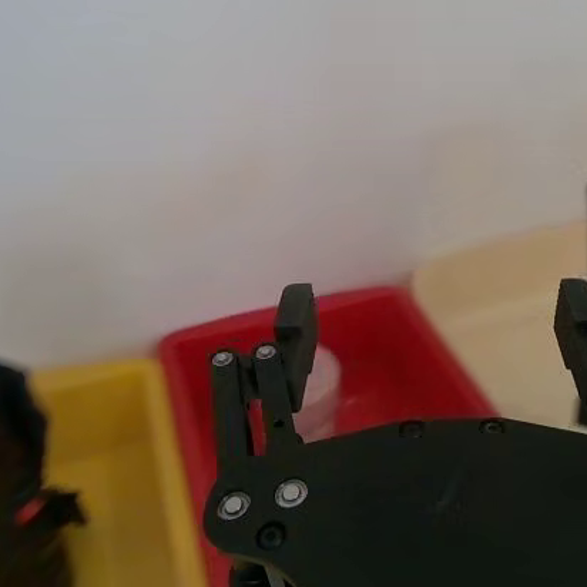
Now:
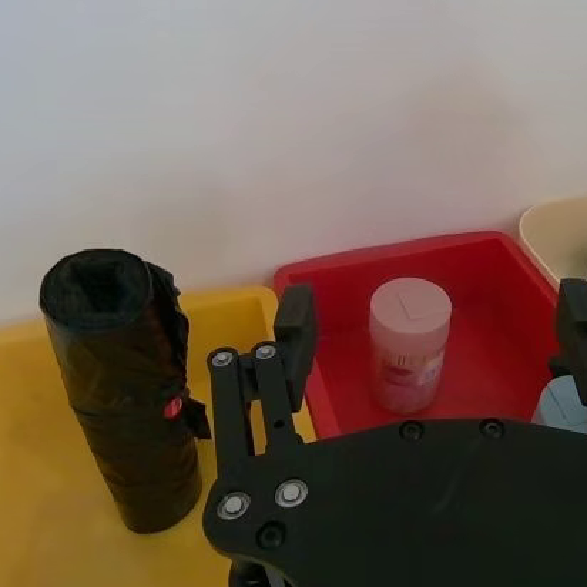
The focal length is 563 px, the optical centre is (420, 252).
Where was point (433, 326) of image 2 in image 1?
[320, 396]
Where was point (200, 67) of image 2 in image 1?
[66, 147]
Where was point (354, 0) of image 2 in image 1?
[231, 79]
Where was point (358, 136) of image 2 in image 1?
[242, 206]
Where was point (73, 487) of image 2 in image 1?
out of view
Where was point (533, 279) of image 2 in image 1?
[424, 337]
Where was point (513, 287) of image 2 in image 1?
[407, 344]
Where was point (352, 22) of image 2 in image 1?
[230, 99]
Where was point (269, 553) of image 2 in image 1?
on the gripper
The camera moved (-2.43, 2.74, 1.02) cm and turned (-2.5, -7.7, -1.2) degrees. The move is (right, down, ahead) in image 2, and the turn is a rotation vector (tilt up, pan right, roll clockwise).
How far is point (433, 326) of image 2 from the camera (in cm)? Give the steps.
In image 1: (320, 396)
Lens distortion: small
With the camera's turn undone = (320, 396) rotated by (2.5, 7.7, 1.2) degrees = (395, 367)
Shift in y = 367 - 326 = 41 px
Pixels from centre = 367 - 252 = 115 px
Depth = (focal length * move down - pixels from centre * move ahead) / shift = (563 * 2.74 - 115 * 1.02) / 41 = (1542.62 - 117.3) / 41 = 1425.32 / 41 = 34.8 cm
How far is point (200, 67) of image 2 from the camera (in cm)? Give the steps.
In image 1: (66, 147)
Lens distortion: small
With the camera's turn undone = (66, 147) rotated by (2.5, 7.7, 1.2) degrees = (164, 123)
Shift in y = 123 - 67 = 56 px
Pixels from centre = 123 - 252 = -129 px
Depth = (focal length * move down - pixels from centre * move ahead) / shift = (563 * 2.74 - (-129) * 1.02) / 56 = (1542.62 - (-131.58)) / 56 = 1674.2 / 56 = 29.9 cm
